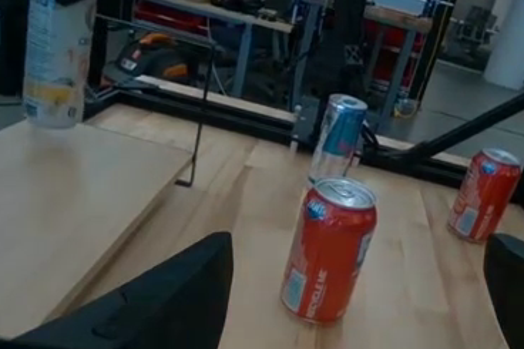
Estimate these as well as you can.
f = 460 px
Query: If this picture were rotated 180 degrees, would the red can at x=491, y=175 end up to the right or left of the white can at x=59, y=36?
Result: left
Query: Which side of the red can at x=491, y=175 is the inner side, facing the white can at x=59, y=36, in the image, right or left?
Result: left
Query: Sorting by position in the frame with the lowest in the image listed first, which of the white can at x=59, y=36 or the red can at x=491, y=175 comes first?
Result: the red can
